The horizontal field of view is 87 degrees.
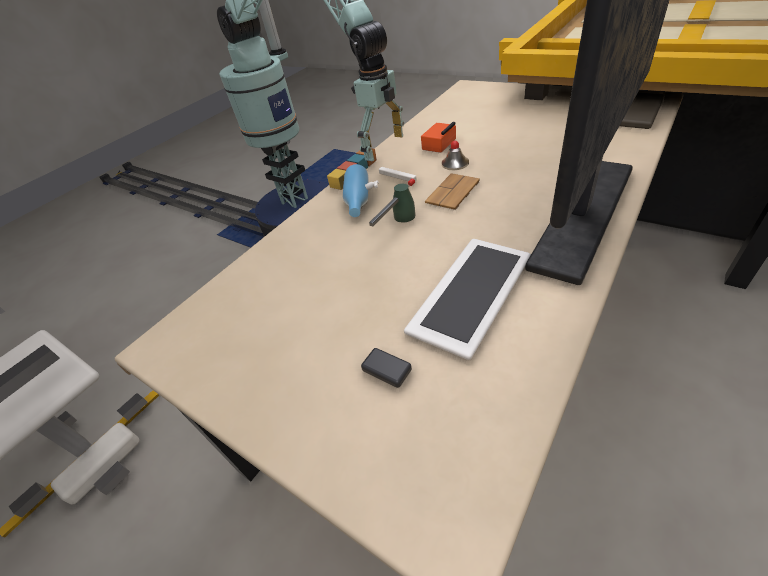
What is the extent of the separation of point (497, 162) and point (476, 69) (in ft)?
10.992

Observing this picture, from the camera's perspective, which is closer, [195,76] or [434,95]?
[434,95]

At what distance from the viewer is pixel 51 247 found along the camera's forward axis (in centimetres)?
297.0

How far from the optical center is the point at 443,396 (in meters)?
0.827

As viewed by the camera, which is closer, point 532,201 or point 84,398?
point 532,201

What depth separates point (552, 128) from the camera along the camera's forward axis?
62.71 inches

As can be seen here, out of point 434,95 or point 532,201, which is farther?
point 434,95

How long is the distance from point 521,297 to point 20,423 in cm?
154.1

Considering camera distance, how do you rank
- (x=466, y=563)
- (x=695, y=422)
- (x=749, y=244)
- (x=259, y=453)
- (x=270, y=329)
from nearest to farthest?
(x=466, y=563) → (x=259, y=453) → (x=270, y=329) → (x=695, y=422) → (x=749, y=244)

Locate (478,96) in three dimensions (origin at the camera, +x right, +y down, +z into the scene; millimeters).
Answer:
(448, -907, 1930)

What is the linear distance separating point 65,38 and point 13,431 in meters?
4.223

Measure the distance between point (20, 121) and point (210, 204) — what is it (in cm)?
233.7

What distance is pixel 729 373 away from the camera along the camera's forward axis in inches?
61.50

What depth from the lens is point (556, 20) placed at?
1.972m

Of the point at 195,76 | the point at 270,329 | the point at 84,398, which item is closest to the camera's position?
the point at 270,329

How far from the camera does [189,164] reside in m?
3.688

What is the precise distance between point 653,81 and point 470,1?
310.2 centimetres

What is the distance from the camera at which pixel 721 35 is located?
1.670 metres

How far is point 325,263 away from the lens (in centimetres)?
118.9

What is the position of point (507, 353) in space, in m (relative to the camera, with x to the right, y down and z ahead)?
(0.267, 0.141, 0.879)

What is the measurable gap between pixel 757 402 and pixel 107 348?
2878 mm

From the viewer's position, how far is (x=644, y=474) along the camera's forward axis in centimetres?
135.3

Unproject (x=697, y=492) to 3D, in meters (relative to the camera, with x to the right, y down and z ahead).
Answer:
(0.996, 0.650, 1.295)
